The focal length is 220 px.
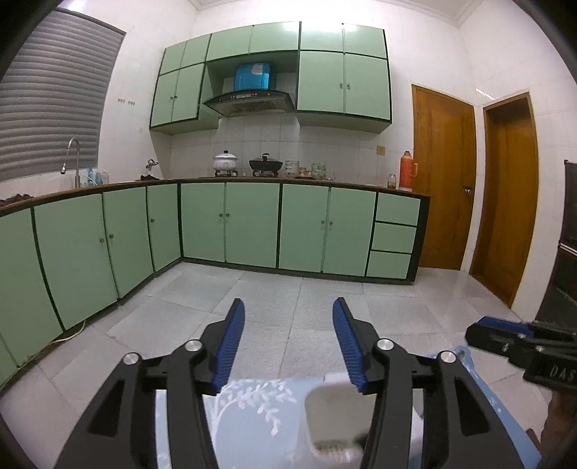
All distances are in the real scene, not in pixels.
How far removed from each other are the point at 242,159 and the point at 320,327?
179.1 cm

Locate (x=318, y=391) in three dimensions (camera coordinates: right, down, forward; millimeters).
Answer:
(23, 111, 141)

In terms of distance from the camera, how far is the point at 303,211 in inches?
66.04

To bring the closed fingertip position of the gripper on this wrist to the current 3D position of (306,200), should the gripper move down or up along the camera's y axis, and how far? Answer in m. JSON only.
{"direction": "up", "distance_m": 0.374}

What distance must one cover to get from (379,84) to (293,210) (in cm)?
132.4

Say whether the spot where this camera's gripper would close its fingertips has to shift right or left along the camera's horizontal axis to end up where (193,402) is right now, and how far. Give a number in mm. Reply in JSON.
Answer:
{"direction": "left", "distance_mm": 29}

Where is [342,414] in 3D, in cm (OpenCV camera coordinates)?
(4.5, 14.0, 14.0)

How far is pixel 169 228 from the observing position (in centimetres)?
171.6

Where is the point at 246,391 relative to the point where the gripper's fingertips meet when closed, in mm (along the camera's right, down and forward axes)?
(-56, 161, 115)

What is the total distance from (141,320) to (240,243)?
1026 millimetres

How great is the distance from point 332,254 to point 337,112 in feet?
3.779

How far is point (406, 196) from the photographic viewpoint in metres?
1.511

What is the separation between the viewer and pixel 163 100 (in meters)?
1.644

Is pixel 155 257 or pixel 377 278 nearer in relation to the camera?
pixel 155 257

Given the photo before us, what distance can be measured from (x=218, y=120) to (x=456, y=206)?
2794 millimetres

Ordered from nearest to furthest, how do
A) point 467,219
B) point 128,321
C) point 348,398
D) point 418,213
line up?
point 348,398 < point 128,321 < point 418,213 < point 467,219

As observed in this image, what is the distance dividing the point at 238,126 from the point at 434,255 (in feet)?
8.511

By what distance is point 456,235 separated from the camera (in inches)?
79.60

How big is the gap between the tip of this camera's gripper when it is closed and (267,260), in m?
1.721

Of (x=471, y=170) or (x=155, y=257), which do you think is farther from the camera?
(x=471, y=170)

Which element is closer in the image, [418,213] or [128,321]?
[128,321]

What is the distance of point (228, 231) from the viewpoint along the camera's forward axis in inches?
71.68

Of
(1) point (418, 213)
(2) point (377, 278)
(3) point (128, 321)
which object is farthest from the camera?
(2) point (377, 278)

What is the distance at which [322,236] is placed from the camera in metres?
1.710

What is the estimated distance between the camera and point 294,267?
5.976 ft

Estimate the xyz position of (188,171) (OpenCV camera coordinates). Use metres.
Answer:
(-1.154, -0.850, 2.267)

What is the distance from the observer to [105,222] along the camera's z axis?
98.6 cm
